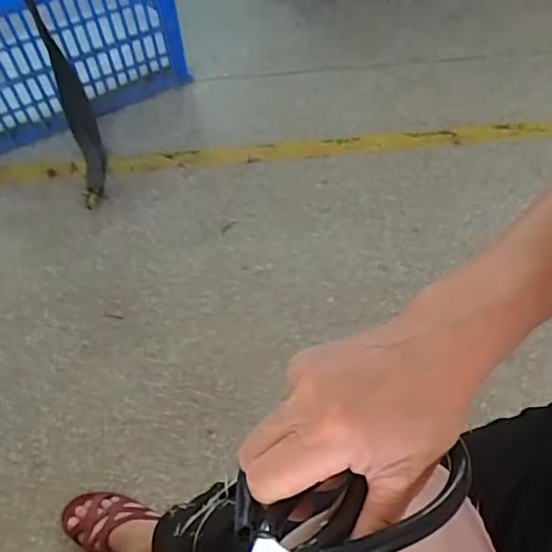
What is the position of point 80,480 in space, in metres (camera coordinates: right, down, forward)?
(-0.327, 0.341, 0.968)

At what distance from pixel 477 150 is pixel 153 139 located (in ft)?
2.39

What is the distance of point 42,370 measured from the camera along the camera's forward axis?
3.584ft

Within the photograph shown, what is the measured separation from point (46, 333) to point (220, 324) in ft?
1.10

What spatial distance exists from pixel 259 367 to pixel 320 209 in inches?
15.07

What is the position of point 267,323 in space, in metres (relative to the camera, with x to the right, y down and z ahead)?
(-0.017, 0.091, 1.116)

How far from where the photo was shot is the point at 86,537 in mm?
871

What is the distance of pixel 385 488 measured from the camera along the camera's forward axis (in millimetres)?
245

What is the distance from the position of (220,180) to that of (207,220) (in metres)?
0.12

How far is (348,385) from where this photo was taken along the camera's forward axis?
248 millimetres

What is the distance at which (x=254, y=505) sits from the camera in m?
0.25

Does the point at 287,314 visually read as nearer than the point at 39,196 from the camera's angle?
Yes

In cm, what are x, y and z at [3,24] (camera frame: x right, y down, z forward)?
(-54.5, -50.0, 124.7)

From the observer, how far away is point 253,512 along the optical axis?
0.816 feet

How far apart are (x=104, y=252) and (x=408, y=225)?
2.081 feet

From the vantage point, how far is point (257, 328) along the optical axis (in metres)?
1.11

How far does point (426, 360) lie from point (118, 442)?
849mm

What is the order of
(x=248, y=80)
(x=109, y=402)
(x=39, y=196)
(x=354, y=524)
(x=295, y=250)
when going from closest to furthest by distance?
1. (x=354, y=524)
2. (x=109, y=402)
3. (x=295, y=250)
4. (x=39, y=196)
5. (x=248, y=80)

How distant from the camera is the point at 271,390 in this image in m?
1.05

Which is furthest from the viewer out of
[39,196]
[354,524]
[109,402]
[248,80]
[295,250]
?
[248,80]

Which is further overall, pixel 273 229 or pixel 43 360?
pixel 273 229

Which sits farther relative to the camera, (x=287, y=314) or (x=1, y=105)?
(x=1, y=105)

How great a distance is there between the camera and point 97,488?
95.4 centimetres
